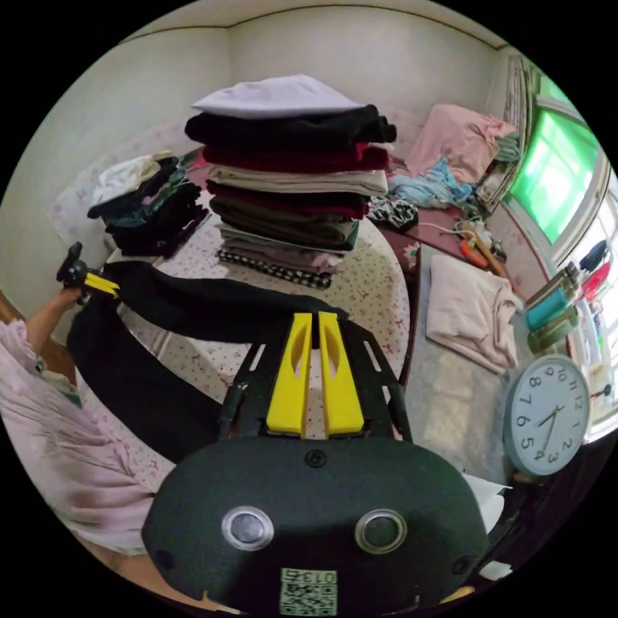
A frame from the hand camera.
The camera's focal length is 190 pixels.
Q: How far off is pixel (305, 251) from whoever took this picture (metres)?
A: 0.461
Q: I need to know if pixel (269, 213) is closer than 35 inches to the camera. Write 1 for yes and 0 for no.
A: 1
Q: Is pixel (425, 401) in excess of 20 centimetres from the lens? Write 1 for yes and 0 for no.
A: 1
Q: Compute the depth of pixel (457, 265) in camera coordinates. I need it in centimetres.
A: 43.9
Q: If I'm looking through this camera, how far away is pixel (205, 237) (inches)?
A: 24.3
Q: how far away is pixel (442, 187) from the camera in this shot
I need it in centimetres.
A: 92.0
